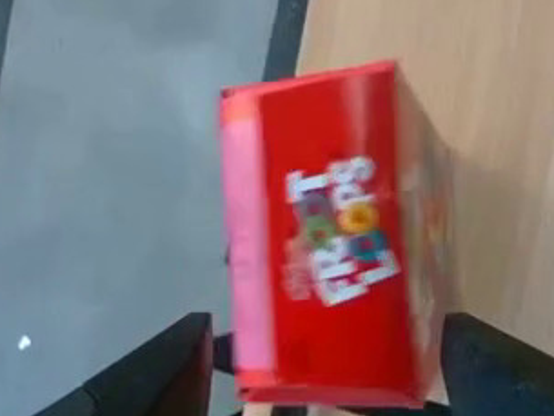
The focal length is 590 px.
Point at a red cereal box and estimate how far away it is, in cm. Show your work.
Position in the image: (333, 169)
Edges: (327, 73), (348, 405)
Span in pixels = √((348 - 327)² + (405 - 73)²) = 333 px
True span ≈ 6.8 cm
Distance = focal length · true span / span in pixels = 590 · 6.8 / 333 = 12.0 cm
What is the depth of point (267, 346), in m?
0.12
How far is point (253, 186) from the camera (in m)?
0.12
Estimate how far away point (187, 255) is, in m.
1.43
